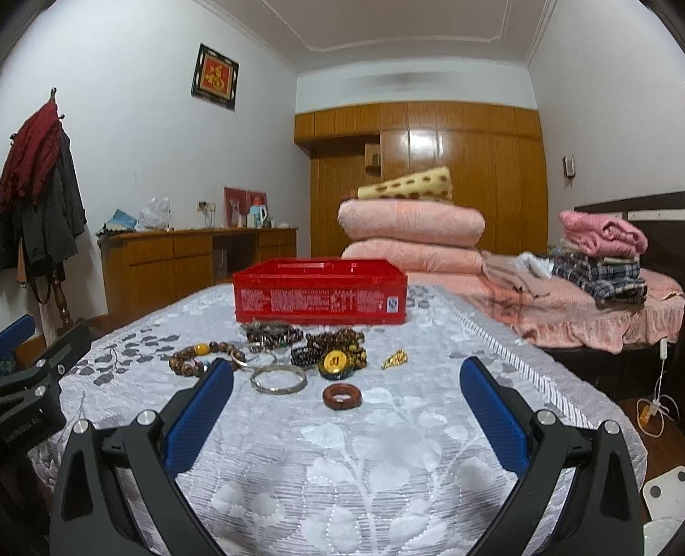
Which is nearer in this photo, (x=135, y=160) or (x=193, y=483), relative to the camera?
(x=193, y=483)

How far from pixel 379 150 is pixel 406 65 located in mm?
1481

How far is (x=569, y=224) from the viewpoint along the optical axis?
0.937m

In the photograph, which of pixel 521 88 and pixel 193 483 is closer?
pixel 193 483

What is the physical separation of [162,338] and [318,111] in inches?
163.99

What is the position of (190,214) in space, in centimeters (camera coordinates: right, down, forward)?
(-137.6, -58.4, 217.9)

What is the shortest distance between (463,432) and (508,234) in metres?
3.575

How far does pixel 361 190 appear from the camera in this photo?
1243 millimetres

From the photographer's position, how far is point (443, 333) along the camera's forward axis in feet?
1.083

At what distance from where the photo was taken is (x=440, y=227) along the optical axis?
1.070 metres

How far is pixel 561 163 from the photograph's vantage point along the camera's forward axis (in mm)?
2237

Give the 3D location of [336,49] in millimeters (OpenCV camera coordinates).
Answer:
(-96, -3255, 2921)

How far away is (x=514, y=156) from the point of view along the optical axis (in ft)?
9.214

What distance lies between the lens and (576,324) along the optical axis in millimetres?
730

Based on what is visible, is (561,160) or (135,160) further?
(561,160)

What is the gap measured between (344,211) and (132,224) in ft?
4.890

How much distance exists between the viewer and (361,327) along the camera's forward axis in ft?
1.185

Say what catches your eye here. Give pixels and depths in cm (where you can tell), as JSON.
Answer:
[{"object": "wooden bead bracelet", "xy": [199, 359]}, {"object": "yellow round pendant", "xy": [335, 362], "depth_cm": 24.0}, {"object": "small gold charm", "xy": [394, 359], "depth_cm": 25.9}, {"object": "red box", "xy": [320, 292], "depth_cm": 36.0}, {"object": "silver bangle", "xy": [278, 378]}, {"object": "brown ring", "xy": [342, 396]}]
